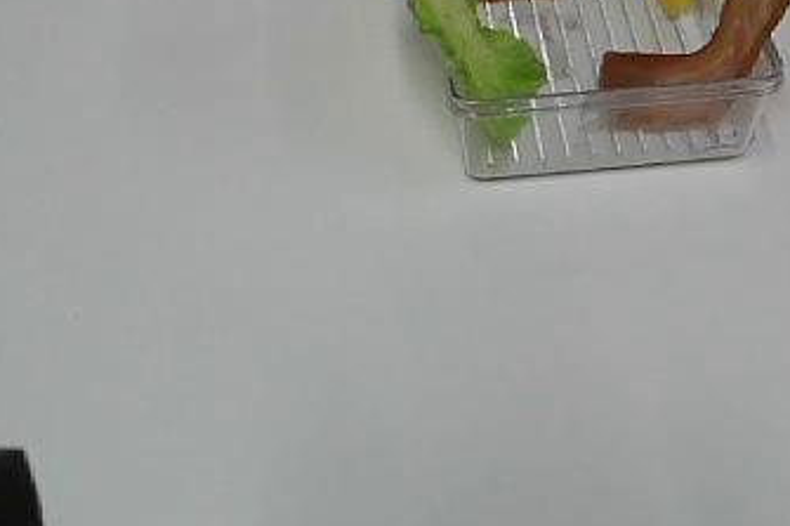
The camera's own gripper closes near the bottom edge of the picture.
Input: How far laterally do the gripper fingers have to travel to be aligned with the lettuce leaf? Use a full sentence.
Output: The lateral shift required before the jaws line up with the lettuce leaf is 0.2 centimetres left.
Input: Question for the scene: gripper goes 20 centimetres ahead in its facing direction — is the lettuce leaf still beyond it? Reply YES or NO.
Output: YES
